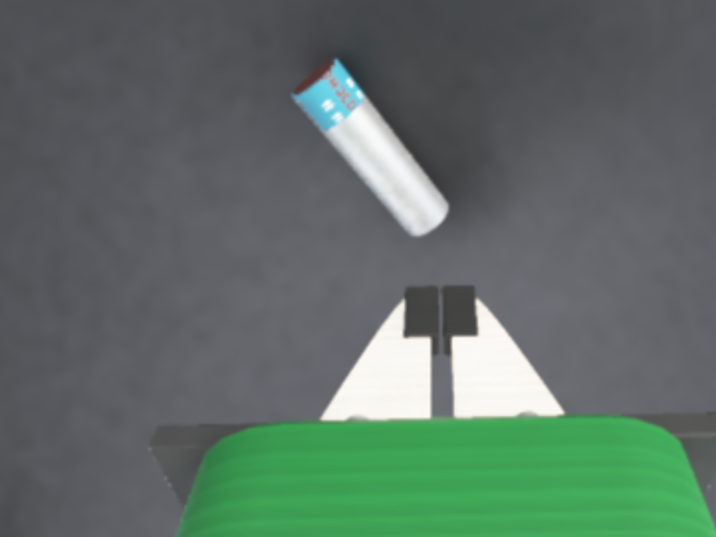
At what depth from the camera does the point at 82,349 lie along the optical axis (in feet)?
0.745

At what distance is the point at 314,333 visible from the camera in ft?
0.691

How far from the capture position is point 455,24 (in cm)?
13.8

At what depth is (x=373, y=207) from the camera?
174 mm

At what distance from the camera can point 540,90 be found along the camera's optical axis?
0.145 metres

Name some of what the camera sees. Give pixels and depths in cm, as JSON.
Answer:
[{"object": "battery", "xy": [369, 147], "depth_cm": 14.6}]

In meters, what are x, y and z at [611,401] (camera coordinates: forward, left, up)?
(0.219, -0.102, -0.053)

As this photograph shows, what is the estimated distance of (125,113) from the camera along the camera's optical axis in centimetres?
16.4

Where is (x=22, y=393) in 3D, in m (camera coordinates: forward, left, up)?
(0.247, 0.128, -0.048)

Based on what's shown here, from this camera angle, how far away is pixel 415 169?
0.154 m

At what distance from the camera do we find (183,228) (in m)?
0.187
